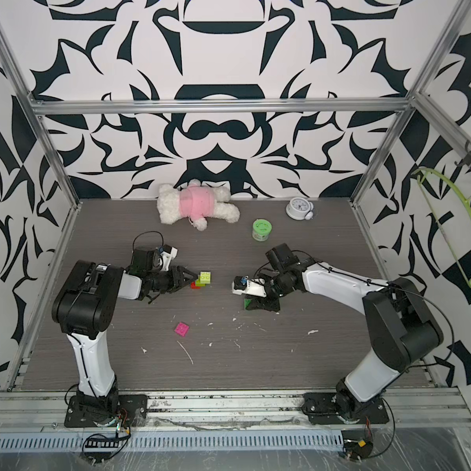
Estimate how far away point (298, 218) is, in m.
1.165
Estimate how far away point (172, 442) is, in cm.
71.7
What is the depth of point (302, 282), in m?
0.677
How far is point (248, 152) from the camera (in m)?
1.109
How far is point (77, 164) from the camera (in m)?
1.139
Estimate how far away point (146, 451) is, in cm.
70.1
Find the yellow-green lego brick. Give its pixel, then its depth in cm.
(204, 278), 93.8 cm
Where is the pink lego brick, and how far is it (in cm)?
(181, 329), 87.1 cm
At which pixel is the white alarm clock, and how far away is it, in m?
(299, 208), 1.160 m
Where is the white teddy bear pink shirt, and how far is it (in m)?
(197, 203), 1.099 m
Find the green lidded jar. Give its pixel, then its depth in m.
(262, 227), 1.085 m
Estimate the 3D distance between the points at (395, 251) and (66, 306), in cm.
105.0
